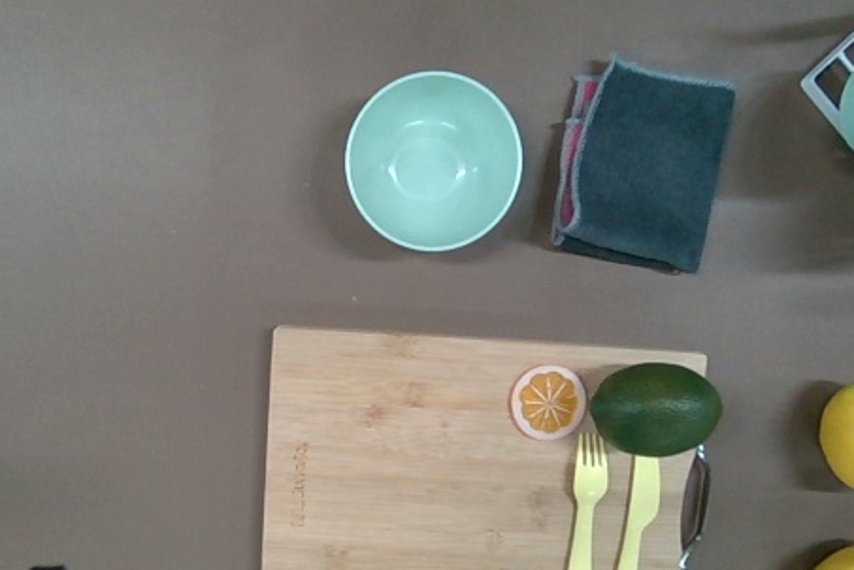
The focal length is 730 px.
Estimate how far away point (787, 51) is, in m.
0.535
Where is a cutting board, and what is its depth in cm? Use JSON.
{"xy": [406, 486], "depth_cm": 56.2}
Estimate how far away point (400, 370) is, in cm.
55.2
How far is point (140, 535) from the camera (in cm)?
58.3
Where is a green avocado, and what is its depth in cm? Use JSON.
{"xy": [655, 406], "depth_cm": 49.4}
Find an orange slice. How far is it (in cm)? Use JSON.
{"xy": [549, 395], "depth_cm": 54.8}
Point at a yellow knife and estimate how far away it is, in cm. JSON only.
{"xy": [645, 472], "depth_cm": 55.5}
